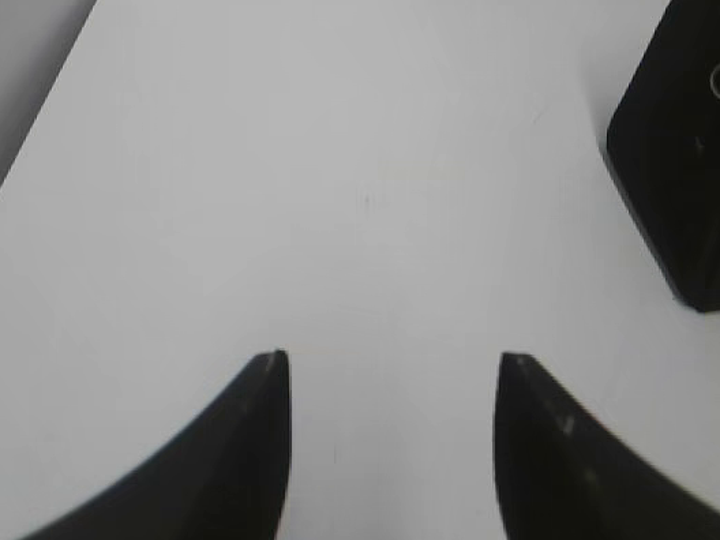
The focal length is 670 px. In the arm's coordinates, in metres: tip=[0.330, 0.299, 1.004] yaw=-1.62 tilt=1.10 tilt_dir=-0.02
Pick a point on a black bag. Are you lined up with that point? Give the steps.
Black bag: pixel (709, 139)
Spot straight below the gripper: below the picture
Error right in the picture ≈ 0.162 m
Error up in the picture ≈ 0.215 m
Picture right, in the arm's axes = (cos(yaw), sin(yaw)) = (cos(-1.62), sin(-1.62)) = (-0.049, -0.999)
Picture up, in the arm's axes = (-sin(yaw), cos(yaw)) = (0.999, -0.049)
Move = error right · picture right + error up · picture up = 0.162 · (-0.049, -0.999) + 0.215 · (0.999, -0.049) = (0.207, -0.172) m
New position = tip + move = (0.330, 0.299) + (0.207, -0.172) = (0.537, 0.127) m
Distance to move = √(0.207² + (-0.172)²) = 0.269 m
Lined up (within 0.02 m)? 0.269 ≥ 0.02, so no
